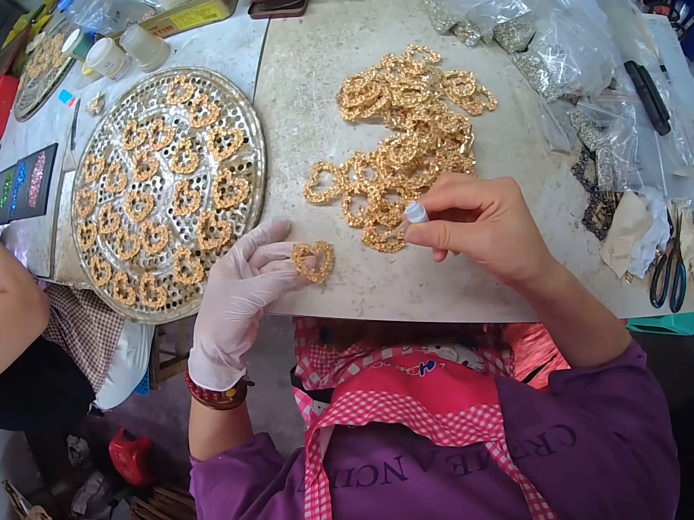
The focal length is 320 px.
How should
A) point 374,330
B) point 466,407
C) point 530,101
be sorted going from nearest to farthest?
point 466,407
point 530,101
point 374,330

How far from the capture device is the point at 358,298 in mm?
336

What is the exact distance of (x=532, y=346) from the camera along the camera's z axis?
591mm

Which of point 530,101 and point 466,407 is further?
point 530,101

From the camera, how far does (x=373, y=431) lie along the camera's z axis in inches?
10.13

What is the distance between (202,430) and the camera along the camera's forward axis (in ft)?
1.00

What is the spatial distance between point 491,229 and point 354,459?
0.732 feet

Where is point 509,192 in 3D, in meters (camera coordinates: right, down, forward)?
(0.120, -0.050, 0.207)

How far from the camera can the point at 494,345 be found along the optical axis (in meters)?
0.47

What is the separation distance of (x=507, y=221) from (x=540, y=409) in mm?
174

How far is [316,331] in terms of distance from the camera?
1.595 feet

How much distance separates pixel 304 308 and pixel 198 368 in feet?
0.43

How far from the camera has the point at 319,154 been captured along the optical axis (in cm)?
34.5

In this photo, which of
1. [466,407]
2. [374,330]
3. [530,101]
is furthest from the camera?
[374,330]

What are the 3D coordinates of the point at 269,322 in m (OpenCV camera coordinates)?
(-0.295, 0.238, 1.166)

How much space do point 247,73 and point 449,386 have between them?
0.45m

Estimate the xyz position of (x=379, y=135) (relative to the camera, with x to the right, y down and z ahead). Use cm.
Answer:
(3.8, -14.1, 33.7)

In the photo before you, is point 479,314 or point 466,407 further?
point 479,314

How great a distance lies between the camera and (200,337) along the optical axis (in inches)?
10.45

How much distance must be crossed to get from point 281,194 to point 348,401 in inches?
9.04

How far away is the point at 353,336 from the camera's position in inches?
17.93

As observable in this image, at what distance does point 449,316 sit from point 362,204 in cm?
15.3
